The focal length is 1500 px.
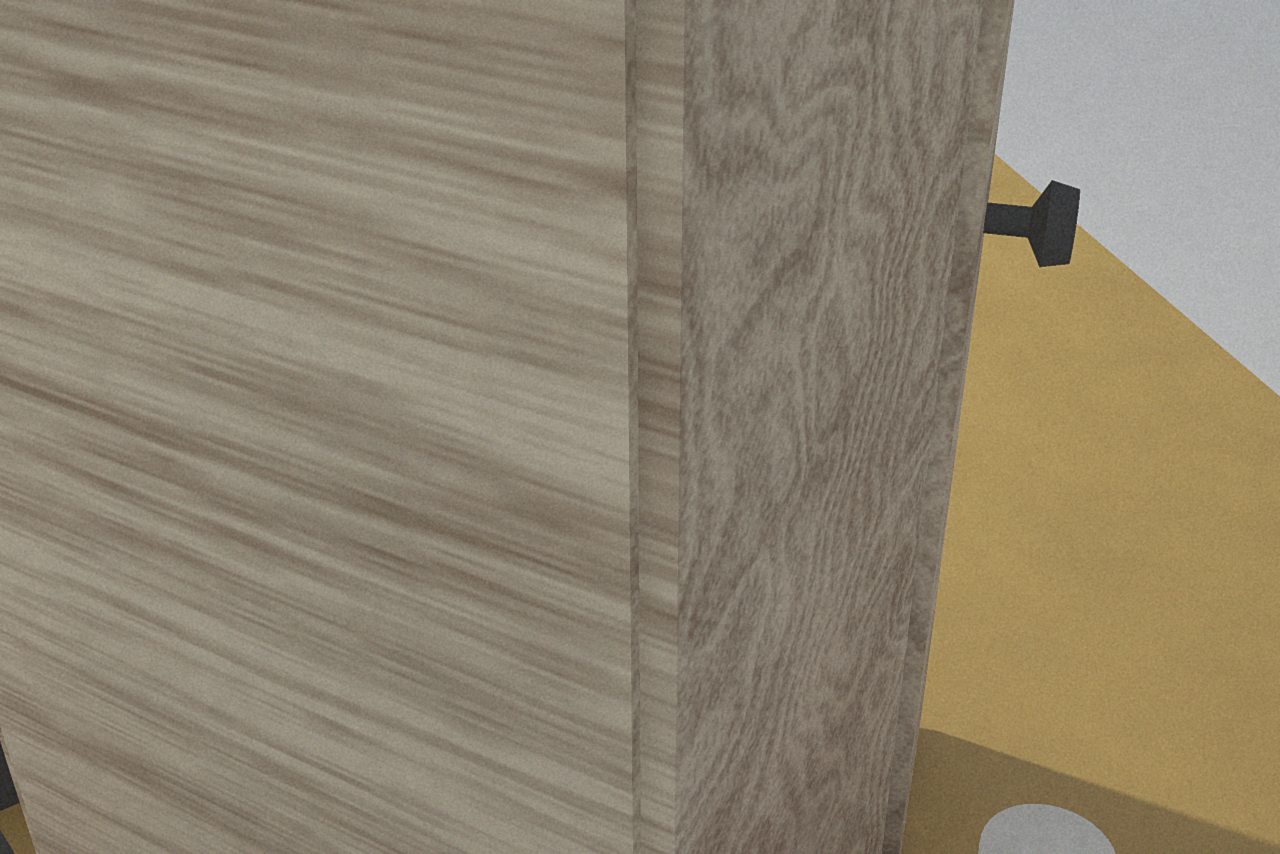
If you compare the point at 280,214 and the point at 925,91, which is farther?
the point at 925,91

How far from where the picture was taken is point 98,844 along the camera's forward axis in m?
0.468

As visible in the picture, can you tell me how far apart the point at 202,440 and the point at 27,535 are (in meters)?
0.092

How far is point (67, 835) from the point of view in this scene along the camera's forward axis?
47.6 centimetres

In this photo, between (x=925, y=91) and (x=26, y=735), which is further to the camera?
(x=26, y=735)

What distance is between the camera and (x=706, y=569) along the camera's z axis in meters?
0.300

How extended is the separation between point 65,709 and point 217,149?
0.216m

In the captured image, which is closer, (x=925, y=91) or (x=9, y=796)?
(x=925, y=91)

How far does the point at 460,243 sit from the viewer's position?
0.271 m

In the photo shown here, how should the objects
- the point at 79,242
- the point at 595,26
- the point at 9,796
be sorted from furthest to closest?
the point at 9,796 → the point at 79,242 → the point at 595,26

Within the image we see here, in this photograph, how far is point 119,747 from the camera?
43.0 cm

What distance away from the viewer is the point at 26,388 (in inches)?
14.38

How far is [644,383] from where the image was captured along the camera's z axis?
0.269 meters

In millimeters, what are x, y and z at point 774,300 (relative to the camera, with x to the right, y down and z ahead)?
(26, -25, 294)

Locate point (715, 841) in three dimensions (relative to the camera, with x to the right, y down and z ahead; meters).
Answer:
(0.018, 0.098, 0.353)

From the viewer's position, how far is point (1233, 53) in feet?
13.462

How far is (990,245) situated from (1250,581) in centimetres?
37.7

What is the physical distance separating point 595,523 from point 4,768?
1.335 feet

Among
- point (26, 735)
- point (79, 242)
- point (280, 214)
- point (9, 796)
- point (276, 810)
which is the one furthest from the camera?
point (9, 796)

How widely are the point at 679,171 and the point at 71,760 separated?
30.7 cm

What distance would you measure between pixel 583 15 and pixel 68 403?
18.8 cm

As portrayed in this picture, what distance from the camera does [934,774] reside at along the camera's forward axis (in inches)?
24.19

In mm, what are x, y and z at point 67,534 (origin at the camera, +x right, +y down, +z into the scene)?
(-149, 28, 388)
